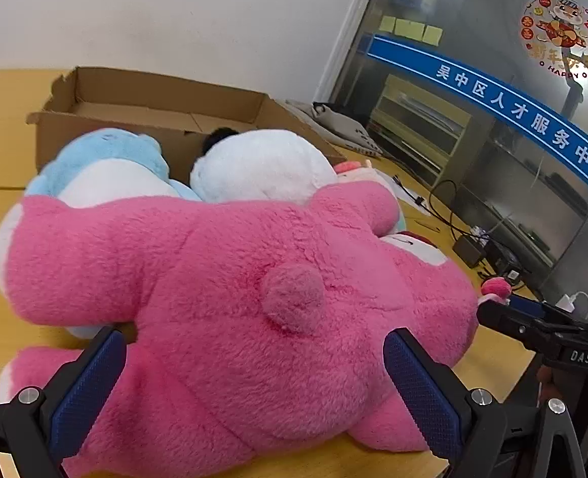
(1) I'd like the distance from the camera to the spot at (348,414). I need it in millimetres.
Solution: 121 mm
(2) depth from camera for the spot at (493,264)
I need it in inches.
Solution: 24.8 in
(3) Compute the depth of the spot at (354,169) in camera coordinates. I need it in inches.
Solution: 15.9 in
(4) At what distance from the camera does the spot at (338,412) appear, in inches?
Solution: 4.5 in
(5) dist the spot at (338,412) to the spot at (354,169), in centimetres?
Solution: 33.7 cm
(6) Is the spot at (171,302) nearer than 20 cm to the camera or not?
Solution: yes
